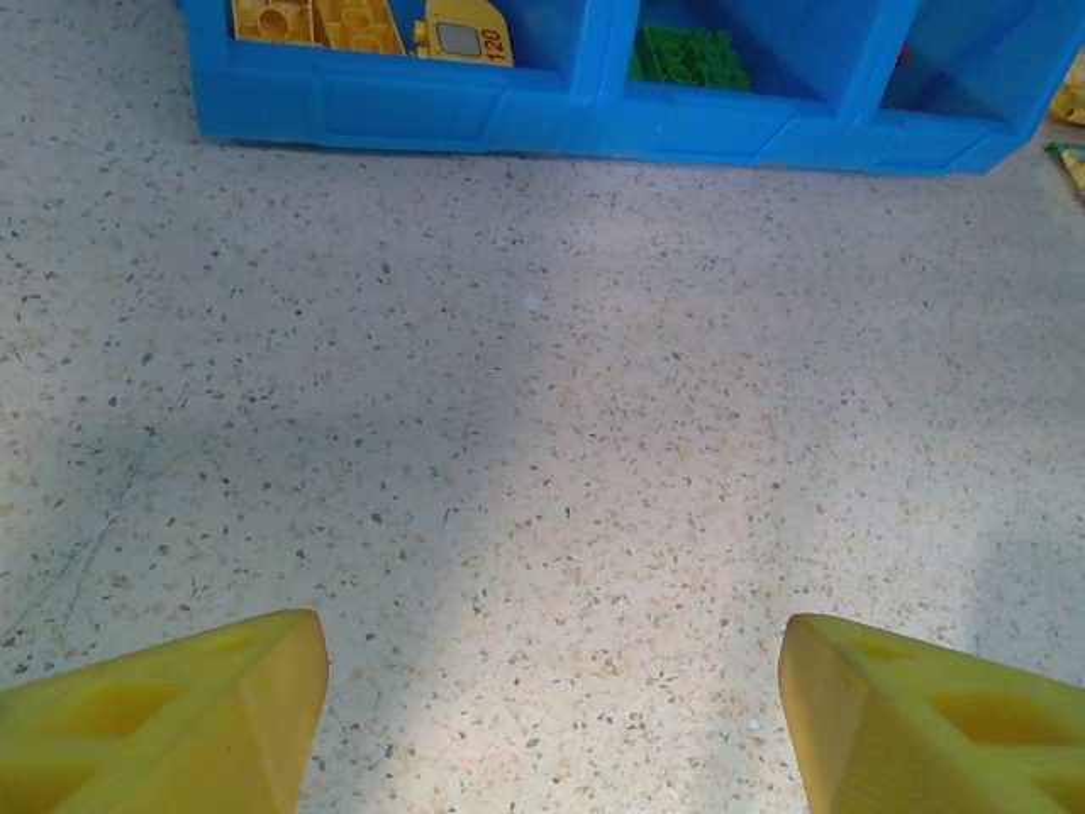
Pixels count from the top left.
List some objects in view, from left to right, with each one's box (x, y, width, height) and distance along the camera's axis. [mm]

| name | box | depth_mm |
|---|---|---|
| blue plastic bin | [183, 0, 902, 175] | 463 |
| yellow toy brick | [414, 0, 100, 66] | 297 |
| green toy brick | [634, 25, 117, 65] | 369 |

